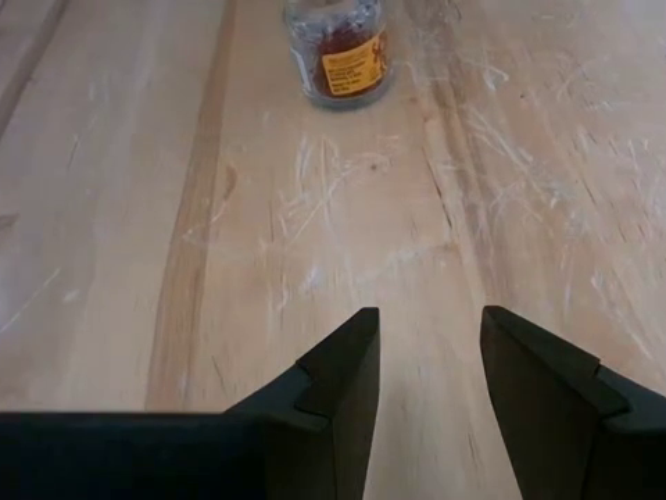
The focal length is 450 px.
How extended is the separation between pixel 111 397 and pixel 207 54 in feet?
0.599

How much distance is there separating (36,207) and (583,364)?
219 millimetres

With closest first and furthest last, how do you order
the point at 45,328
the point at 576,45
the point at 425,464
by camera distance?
the point at 425,464 < the point at 45,328 < the point at 576,45

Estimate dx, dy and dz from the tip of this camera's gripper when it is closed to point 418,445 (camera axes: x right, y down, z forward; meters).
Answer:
(0.001, 0.031, 0.008)

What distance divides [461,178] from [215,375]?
10.7cm

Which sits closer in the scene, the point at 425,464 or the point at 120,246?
the point at 425,464

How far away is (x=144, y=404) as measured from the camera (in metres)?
0.141

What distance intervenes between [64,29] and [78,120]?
10.5cm

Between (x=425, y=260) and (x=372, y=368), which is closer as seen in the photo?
(x=372, y=368)

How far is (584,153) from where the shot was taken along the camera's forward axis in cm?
15.6

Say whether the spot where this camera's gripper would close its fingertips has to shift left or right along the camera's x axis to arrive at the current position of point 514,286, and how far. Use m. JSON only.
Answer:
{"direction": "right", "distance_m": 0.034}

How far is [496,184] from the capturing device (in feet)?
0.516

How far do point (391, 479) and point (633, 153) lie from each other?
13.7 centimetres

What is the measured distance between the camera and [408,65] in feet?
0.677

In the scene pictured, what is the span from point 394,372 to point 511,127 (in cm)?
10.8

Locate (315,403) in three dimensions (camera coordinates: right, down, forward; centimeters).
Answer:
(-0.2, 2.1, 6.3)

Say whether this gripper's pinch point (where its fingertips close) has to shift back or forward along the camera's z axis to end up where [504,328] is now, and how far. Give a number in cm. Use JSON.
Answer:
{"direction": "back", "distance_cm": 2.0}

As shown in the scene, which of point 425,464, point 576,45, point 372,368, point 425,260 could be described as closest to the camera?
point 372,368

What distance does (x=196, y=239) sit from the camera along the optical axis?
175 millimetres

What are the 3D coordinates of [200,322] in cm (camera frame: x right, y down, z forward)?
(-4.3, 2.4, 15.3)

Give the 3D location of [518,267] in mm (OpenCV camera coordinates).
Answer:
(59, 6, 137)

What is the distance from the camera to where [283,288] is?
0.502ft

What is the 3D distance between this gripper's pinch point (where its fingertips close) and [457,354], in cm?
2.6

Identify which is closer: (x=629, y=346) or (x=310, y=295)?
(x=629, y=346)

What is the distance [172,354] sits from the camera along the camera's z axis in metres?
0.149

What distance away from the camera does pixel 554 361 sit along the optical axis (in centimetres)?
7.2

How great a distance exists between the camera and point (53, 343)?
0.533 feet
